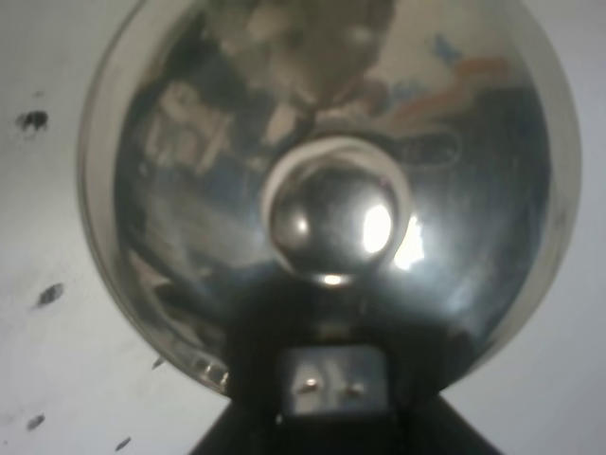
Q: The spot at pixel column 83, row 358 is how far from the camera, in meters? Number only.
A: 0.277
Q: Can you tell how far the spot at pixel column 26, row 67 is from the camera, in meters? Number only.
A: 0.167
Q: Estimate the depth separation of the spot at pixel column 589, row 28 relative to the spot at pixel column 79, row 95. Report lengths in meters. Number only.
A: 0.144
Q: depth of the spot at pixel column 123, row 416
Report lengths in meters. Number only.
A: 0.348
